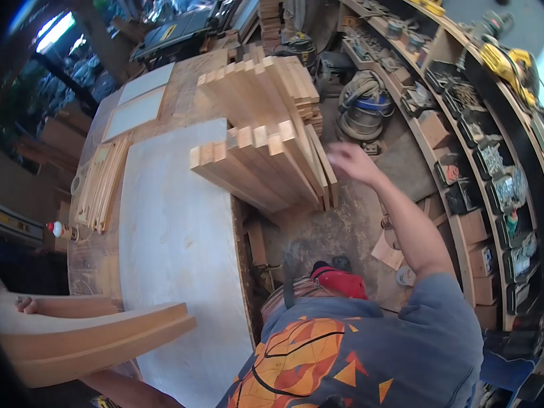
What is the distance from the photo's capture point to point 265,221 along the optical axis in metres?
1.39

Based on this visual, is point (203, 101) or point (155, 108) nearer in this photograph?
point (203, 101)

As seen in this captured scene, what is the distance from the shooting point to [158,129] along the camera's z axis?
0.77 meters

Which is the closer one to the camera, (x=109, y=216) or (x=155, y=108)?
(x=109, y=216)

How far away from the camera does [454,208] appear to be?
63.4cm

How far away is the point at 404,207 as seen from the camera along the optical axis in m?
0.35

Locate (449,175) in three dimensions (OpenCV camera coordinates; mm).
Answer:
(827, -129, 716)

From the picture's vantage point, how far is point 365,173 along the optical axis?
426 mm

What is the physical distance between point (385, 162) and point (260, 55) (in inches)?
45.99

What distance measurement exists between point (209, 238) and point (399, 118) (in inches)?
62.76

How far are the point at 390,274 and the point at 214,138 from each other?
1.44m

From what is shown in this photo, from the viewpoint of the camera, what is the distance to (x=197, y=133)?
2.394ft

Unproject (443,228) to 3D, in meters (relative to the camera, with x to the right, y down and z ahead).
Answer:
(1.080, 0.164, 0.989)

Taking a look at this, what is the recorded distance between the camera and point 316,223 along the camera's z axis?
146.2 cm

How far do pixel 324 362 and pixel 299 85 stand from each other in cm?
112.9

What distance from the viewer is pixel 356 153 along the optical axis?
45.0cm

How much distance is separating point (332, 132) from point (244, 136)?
1301 mm

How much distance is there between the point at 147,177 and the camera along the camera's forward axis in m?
0.70

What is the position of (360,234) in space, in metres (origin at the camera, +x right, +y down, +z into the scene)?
(0.626, 0.223, 1.390)

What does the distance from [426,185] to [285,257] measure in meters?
1.04
